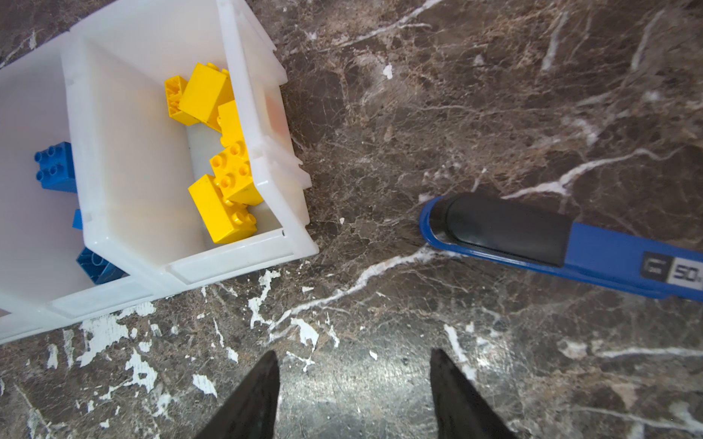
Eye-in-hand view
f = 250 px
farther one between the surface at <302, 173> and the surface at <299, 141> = The surface at <299, 141>
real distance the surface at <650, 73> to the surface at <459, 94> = 11.9 centimetres
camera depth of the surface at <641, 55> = 16.9 centimetres
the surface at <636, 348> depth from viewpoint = 16.0 centimetres
